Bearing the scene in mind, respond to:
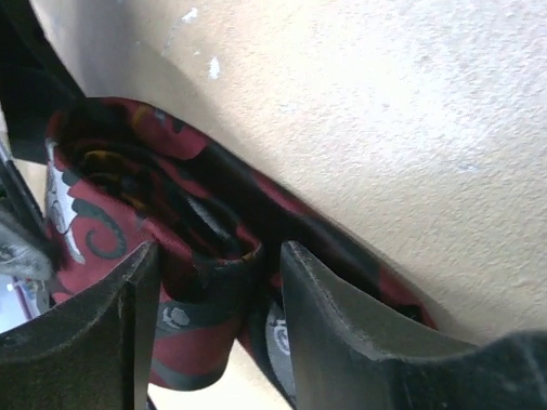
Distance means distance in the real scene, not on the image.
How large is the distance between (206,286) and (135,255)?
2.6 centimetres

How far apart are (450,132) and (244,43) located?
7.1 cm

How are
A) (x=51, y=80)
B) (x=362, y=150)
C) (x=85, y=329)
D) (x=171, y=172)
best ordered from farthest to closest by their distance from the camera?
(x=51, y=80) > (x=171, y=172) > (x=362, y=150) > (x=85, y=329)

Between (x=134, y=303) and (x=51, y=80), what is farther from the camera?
(x=51, y=80)

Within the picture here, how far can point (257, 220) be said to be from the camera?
0.156 m

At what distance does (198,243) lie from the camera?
0.150m

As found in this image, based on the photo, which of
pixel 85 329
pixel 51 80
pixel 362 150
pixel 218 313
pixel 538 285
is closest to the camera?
pixel 85 329

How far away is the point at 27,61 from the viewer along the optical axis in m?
0.197

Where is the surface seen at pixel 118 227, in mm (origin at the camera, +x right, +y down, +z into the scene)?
(-50, 7, 147)

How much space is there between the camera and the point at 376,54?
116 millimetres

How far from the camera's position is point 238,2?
0.144m

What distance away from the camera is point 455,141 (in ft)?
0.352

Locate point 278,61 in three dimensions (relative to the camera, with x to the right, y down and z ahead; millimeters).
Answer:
(1, -42, 139)

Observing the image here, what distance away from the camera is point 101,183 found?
15.5 centimetres

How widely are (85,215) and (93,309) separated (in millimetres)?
72

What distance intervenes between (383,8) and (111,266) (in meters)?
0.110

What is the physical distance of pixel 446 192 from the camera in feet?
0.368

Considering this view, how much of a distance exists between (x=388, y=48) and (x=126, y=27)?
0.130 metres

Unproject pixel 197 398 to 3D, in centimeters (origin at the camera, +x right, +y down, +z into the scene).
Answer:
(-4.0, 10.2, 24.6)

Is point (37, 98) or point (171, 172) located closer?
point (171, 172)

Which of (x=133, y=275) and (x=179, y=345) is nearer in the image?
(x=133, y=275)

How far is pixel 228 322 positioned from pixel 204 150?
6.1cm

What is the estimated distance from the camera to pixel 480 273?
4.39 inches
